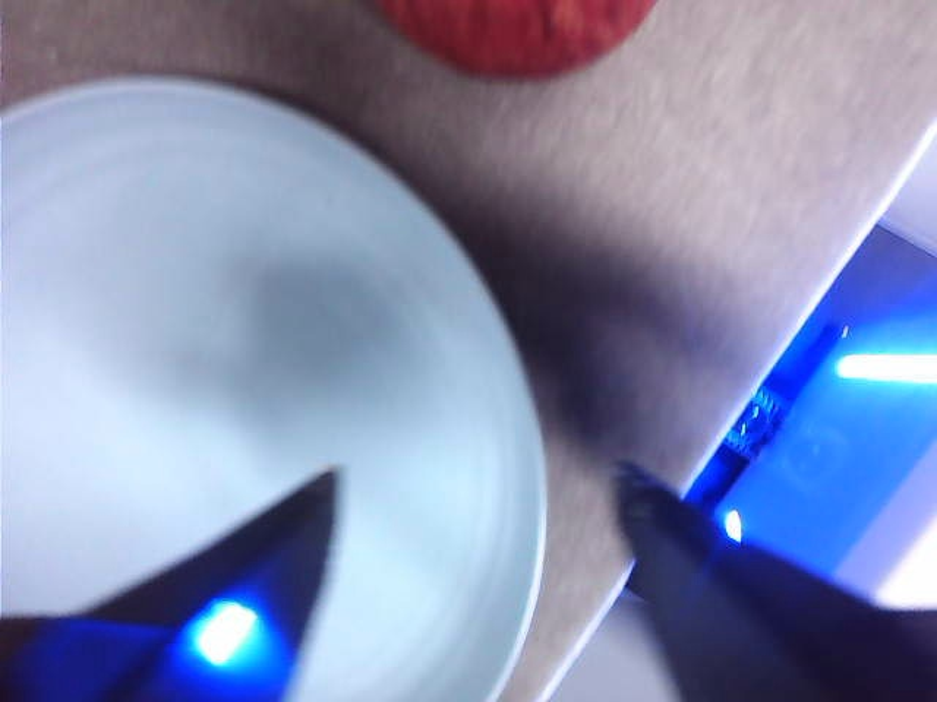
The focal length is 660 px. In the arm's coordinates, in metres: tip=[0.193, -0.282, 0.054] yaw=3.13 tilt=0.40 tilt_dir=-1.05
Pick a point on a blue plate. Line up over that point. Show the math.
Blue plate: at (251, 335)
Where the gripper would land: (511, 452)
Error right in the picture ≈ -0.073 m
Error up in the picture ≈ 0.031 m
Picture right, in the arm's axes = (cos(yaw), sin(yaw)) = (cos(3.13), sin(3.13)) = (-1.000, 0.012)
Picture up, in the arm's axes = (-sin(yaw), cos(yaw)) = (-0.012, -1.000)
Move = error right × picture right + error up × picture up = -0.073 × (-1.000, 0.012) + 0.031 × (-0.012, -1.000) = (0.073, -0.032) m
Target = tip + move = (0.193, -0.282) + (0.073, -0.032) = (0.266, -0.314) m
Distance to move = √(0.073² + (-0.032)²) = 0.080 m
Already lined up (within 0.02 m)? 0.080 ≥ 0.02, so no
